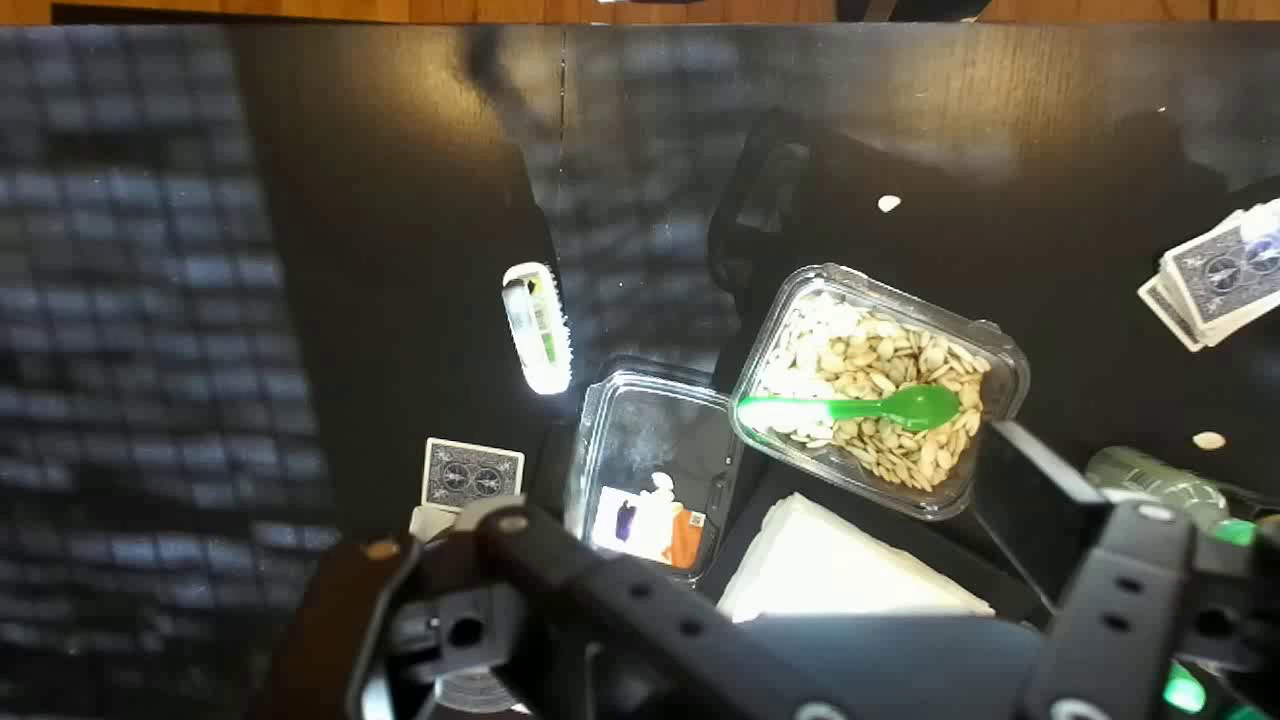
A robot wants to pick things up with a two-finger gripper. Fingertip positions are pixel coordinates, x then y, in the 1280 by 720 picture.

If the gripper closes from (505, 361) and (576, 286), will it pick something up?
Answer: Yes

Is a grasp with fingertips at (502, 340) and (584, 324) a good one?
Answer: Yes

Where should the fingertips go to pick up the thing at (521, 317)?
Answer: [[504, 336], [577, 312]]

